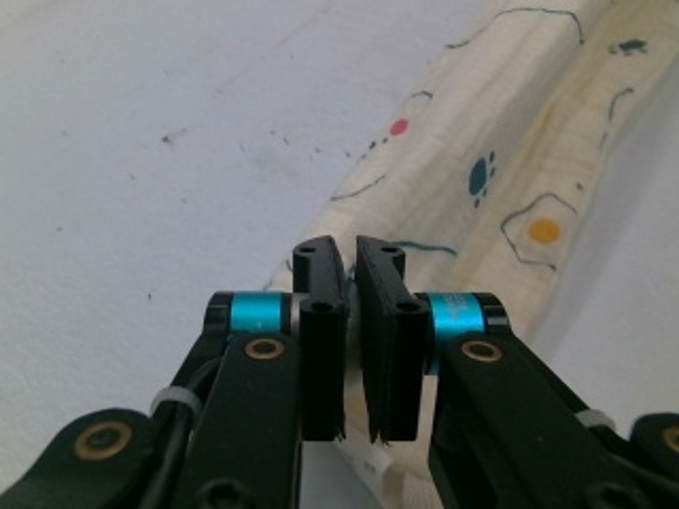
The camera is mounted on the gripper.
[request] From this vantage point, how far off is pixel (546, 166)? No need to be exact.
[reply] 19 cm
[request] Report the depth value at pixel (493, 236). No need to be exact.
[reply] 17 cm
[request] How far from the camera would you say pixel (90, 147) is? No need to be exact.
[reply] 22 cm
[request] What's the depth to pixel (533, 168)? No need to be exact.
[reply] 19 cm
